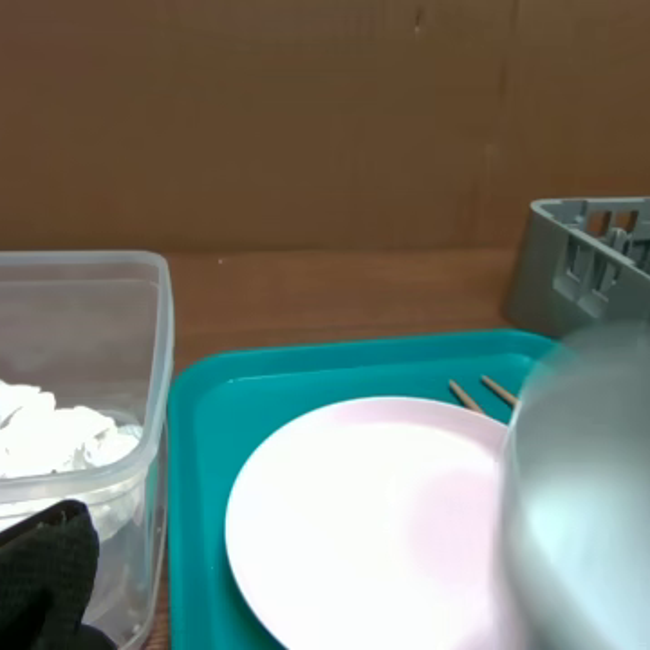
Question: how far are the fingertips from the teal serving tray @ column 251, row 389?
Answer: 318 millimetres

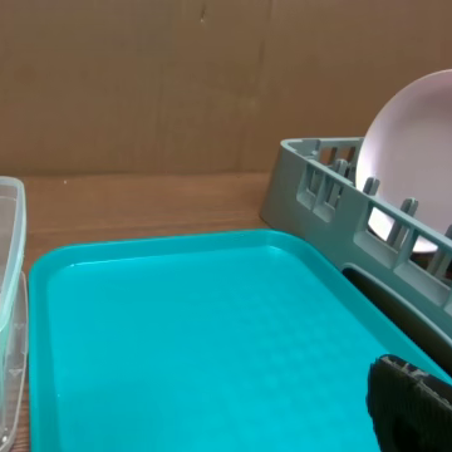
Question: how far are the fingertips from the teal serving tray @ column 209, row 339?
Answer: 247 millimetres

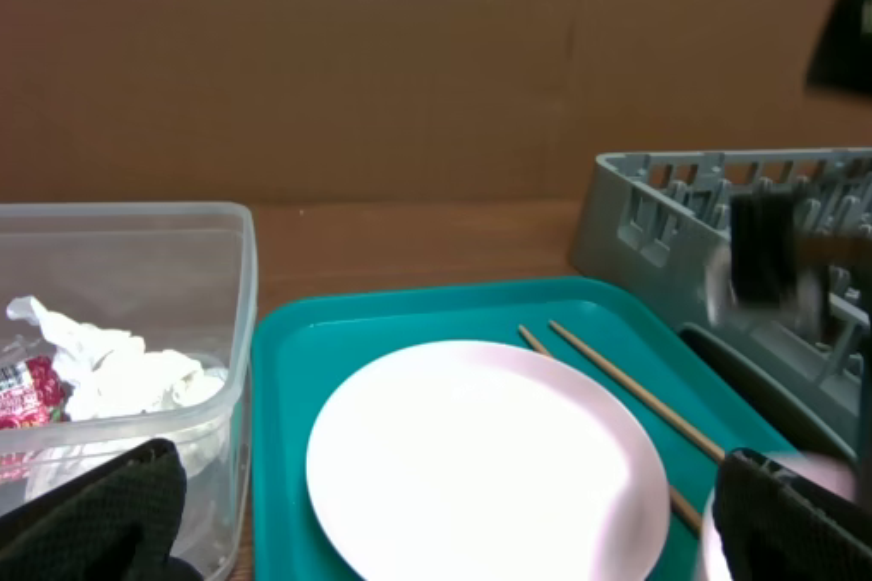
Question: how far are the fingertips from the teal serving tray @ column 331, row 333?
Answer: 318 millimetres

